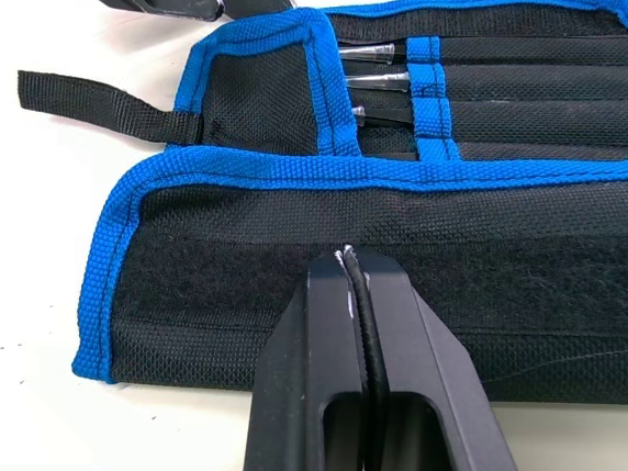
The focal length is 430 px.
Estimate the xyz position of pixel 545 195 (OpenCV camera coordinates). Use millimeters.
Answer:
(52, -9, 98)

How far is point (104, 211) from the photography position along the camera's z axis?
0.099 meters

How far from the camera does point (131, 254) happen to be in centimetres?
10.0

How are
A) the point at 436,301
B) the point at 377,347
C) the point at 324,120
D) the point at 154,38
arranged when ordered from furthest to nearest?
1. the point at 154,38
2. the point at 324,120
3. the point at 436,301
4. the point at 377,347

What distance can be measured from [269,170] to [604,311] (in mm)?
78

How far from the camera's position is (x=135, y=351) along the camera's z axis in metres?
0.091

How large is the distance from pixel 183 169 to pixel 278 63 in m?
0.051

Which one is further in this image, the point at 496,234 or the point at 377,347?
the point at 496,234

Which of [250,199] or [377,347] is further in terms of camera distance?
[250,199]

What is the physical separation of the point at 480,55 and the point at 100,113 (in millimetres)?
125

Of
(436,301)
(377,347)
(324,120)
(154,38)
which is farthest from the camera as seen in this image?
(154,38)

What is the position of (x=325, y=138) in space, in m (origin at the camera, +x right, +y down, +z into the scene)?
(0.003, -0.026, 0.117)

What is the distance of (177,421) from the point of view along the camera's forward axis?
0.100 m

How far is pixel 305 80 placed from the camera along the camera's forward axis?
0.124 metres

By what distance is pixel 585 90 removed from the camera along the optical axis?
5.03 inches

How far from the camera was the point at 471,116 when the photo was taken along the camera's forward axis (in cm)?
12.2

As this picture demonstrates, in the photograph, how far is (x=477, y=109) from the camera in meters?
0.124

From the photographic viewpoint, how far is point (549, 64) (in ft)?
0.442

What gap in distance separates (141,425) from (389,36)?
0.135m

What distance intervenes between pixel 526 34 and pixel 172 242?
12.7 centimetres

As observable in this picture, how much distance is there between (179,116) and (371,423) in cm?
10.6

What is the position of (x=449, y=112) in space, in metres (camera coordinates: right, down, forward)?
(0.038, -0.035, 0.123)
